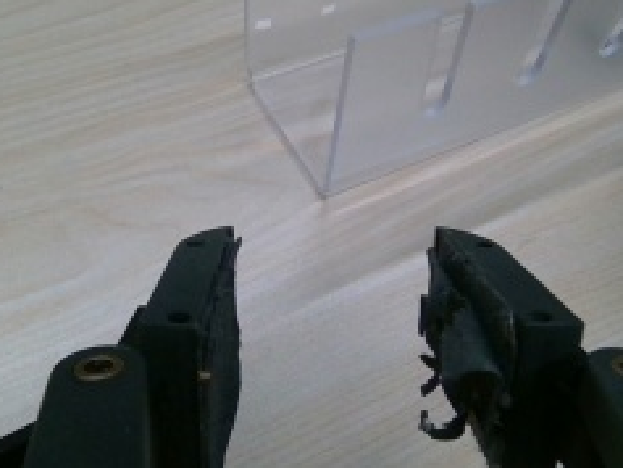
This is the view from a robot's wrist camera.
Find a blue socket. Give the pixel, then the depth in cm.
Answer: I can't answer that: there isn't a blue socket in the photo.
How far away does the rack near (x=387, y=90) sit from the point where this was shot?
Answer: 16.4 cm
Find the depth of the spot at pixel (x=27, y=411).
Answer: 15.1 cm
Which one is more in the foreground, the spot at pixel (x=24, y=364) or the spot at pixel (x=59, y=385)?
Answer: The spot at pixel (x=59, y=385)
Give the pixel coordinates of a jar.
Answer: I don't see a jar.
